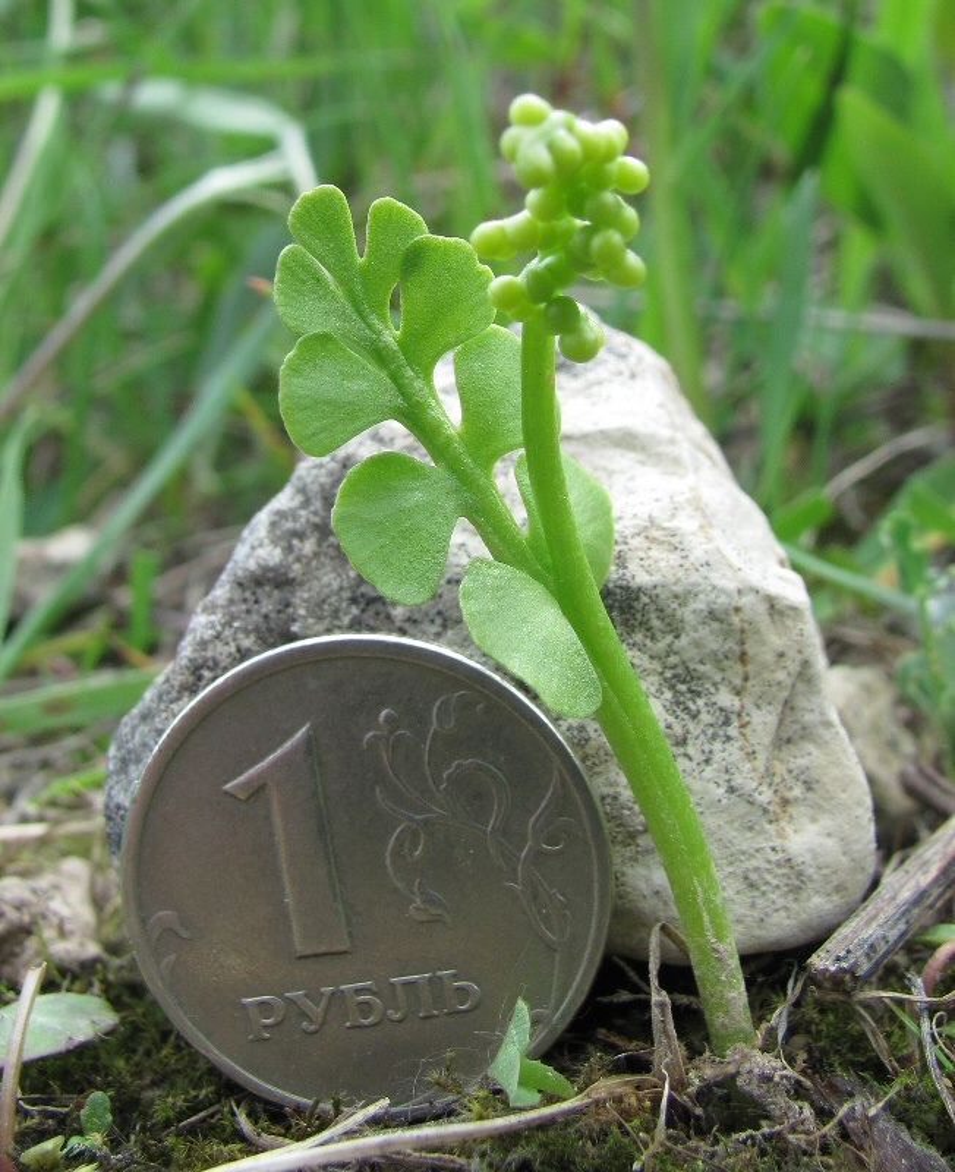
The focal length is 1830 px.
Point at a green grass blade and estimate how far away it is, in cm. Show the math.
Position in the image: (785, 339)
Edges: (765, 506), (806, 172)
Apparent size = √((806 - 765)² + (506 - 172)²) = 337 px
Real size ≈ 2.3 cm
Distance = focal length × real size / apparent size = 1830 × 2.3 / 337 = 12.5 cm
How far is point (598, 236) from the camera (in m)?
0.069
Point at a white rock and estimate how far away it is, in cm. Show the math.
Position in the image: (670, 630)
Edges: (254, 519), (863, 777)
Apparent size = √((863 - 254)² + (777 - 519)²) = 661 px
Real size ≈ 3.1 cm
Distance = focal length × real size / apparent size = 1830 × 3.1 / 661 = 8.6 cm
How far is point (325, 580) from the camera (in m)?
0.088
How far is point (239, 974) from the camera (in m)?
0.083
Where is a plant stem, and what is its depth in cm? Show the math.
Position in the image: (633, 711)
Edges: (528, 324), (738, 1039)
Apparent size = √((738 - 528)² + (1039 - 324)²) = 745 px
Real size ≈ 3.1 cm
Distance = focal length × real size / apparent size = 1830 × 3.1 / 745 = 7.6 cm
